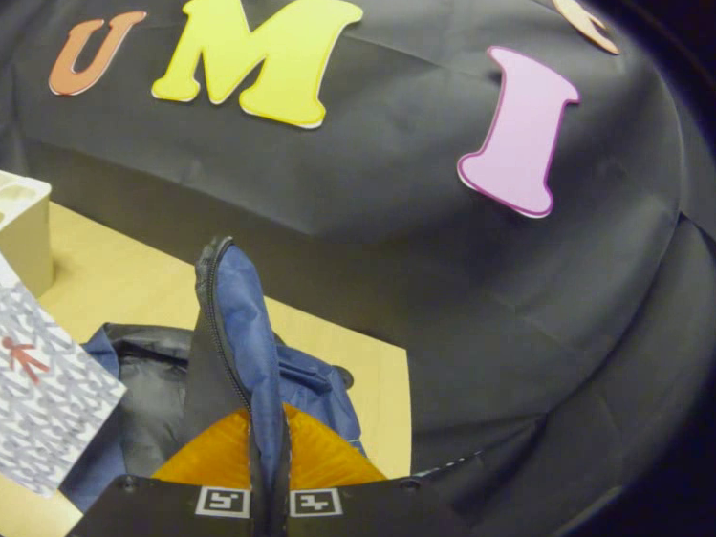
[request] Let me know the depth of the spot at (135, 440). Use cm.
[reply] 21.9
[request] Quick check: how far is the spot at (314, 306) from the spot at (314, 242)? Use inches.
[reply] 6.1
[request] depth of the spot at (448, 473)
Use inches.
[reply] 25.1
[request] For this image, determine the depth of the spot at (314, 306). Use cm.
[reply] 60.2
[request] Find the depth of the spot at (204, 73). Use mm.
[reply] 401
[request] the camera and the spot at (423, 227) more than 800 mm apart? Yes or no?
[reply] No
